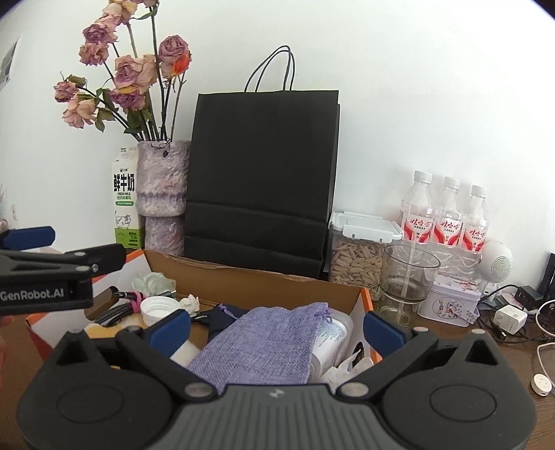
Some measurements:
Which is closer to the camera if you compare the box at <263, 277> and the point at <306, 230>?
The box at <263, 277>

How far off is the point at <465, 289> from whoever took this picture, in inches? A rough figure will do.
About 13 inches

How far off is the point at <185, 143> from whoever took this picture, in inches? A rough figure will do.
About 18 inches

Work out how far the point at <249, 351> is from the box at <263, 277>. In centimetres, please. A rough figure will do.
About 14 centimetres

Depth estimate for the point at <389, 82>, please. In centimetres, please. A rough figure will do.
About 42 centimetres

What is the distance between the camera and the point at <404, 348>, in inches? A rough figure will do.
About 3 inches

